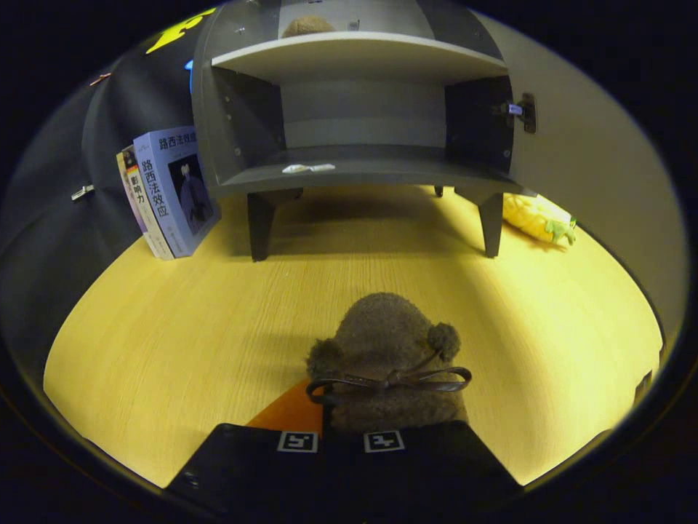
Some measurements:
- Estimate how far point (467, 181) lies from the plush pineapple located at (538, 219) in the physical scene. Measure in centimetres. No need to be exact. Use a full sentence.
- The actual distance between the plush pineapple located at (538, 219) and point (467, 181) is close to 22cm.
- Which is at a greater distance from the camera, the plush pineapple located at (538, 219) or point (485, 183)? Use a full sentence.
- When the plush pineapple located at (538, 219) and point (485, 183) are compared by camera distance, the farther is the plush pineapple located at (538, 219).
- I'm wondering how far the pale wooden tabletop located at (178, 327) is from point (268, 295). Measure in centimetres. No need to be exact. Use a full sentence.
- Between point (268, 295) and the pale wooden tabletop located at (178, 327), the distance is 12cm.
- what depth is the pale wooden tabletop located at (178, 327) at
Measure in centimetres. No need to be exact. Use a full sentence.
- The distance between the lens and the pale wooden tabletop located at (178, 327) is 21cm.
